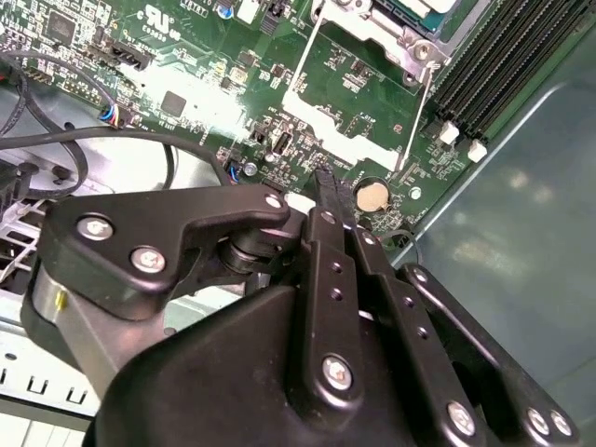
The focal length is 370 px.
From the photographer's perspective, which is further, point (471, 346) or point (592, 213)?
point (592, 213)

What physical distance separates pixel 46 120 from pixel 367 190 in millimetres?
177

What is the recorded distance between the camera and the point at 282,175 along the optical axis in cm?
21.7

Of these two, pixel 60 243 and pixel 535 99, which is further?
pixel 535 99

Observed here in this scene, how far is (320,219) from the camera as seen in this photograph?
0.118 m

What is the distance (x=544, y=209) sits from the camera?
16.4 centimetres

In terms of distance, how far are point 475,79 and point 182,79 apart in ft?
0.493

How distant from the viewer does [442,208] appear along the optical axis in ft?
0.741

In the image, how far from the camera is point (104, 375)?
0.063m

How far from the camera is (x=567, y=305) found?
136 mm

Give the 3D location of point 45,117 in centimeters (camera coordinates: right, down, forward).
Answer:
(-13.1, -5.4, 19.0)

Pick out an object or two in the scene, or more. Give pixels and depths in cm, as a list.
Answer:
- green motherboard (186, 56): 18.1 cm
- bare steel latch plate (343, 146): 20.8 cm

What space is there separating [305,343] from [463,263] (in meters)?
0.153

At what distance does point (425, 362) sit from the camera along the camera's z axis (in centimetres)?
7.4

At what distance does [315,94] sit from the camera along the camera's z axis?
193 mm

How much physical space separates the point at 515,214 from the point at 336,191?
0.304 feet

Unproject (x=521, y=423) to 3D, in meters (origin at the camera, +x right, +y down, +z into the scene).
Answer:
(0.047, 0.042, 0.076)

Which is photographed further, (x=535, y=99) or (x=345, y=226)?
(x=535, y=99)
